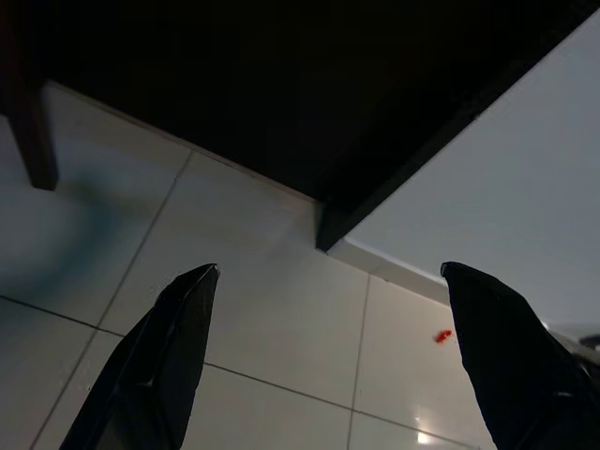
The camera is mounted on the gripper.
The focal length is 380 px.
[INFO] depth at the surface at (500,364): 8 centimetres
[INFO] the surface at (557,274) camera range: 87 centimetres
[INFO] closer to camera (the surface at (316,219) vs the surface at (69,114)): the surface at (69,114)
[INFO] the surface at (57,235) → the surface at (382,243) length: 72 centimetres
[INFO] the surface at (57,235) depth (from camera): 81 centimetres
